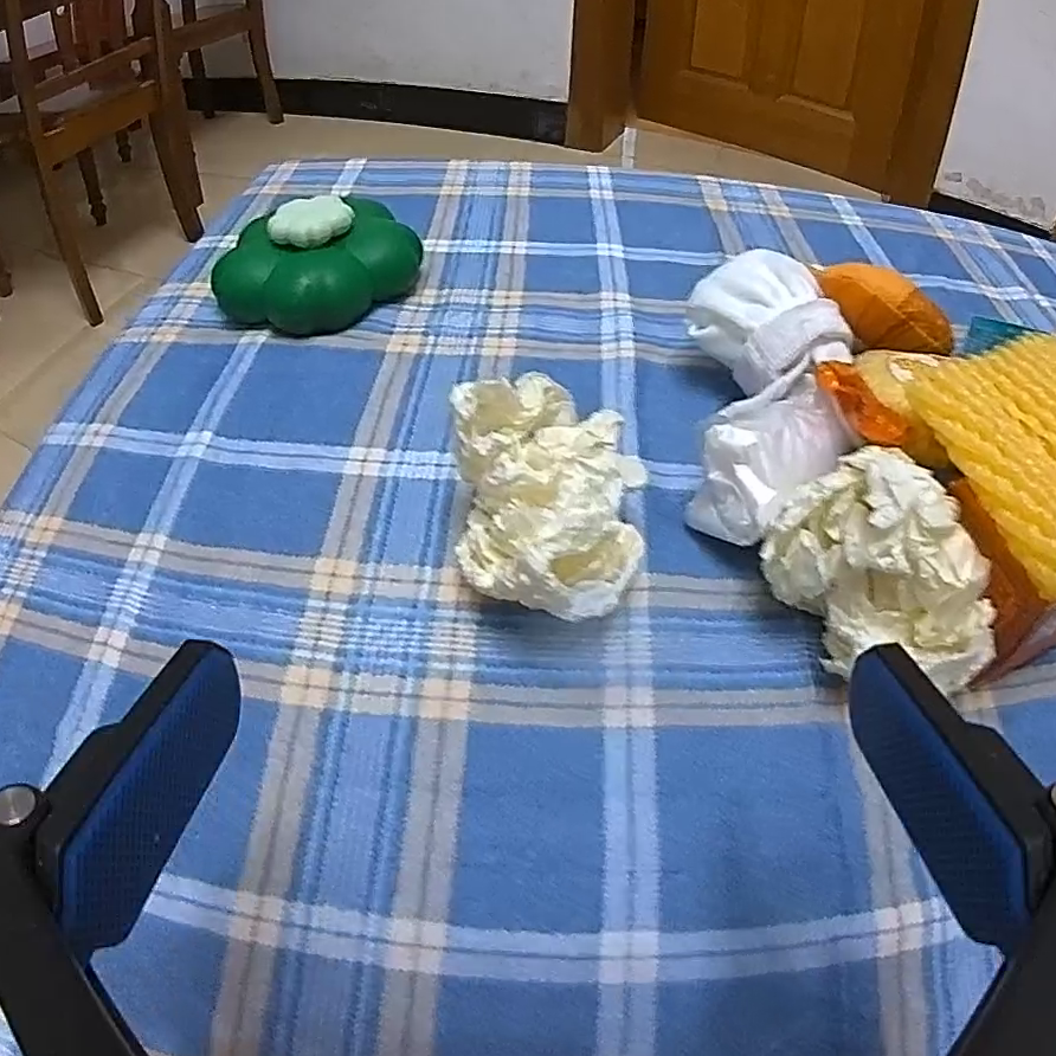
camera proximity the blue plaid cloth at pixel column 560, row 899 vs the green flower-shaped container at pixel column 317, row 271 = blue plaid cloth
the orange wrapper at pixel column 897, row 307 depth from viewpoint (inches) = 9.5
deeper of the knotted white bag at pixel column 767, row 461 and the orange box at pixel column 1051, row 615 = knotted white bag
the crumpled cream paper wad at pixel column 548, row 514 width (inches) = 1.7
